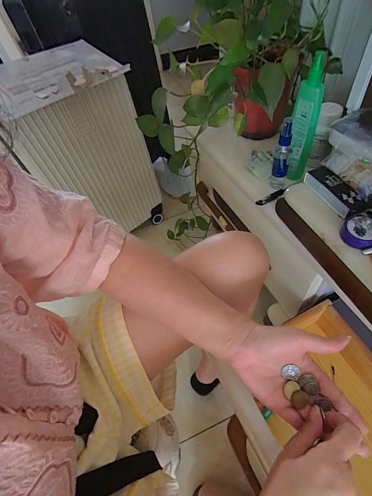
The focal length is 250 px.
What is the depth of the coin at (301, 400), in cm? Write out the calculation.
Endpoints: (300, 390), (300, 411)
Physical span ≈ 2.4 cm
Span in pixels = 411 - 390 = 21 px
Depth = focal length * physical span / span in pixels = 250 * 2.4 / 21 = 28.6 cm
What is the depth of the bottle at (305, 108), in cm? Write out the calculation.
Endpoints: (320, 50), (290, 181)
Physical span ≈ 25.5 cm
Span in pixels = sqrt((320 - 290)^2 + (181 - 50)^2) = 134 px
Depth = focal length * physical span / span in pixels = 250 * 25.5 / 134 = 47.6 cm
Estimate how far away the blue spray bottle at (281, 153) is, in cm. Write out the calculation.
Endpoints: (287, 117), (276, 189)
Physical span ≈ 14.3 cm
Span in pixels = sqrt((287 - 276)^2 + (189 - 117)^2) = 73 px
Depth = focal length * physical span / span in pixels = 250 * 14.3 / 73 = 49.0 cm
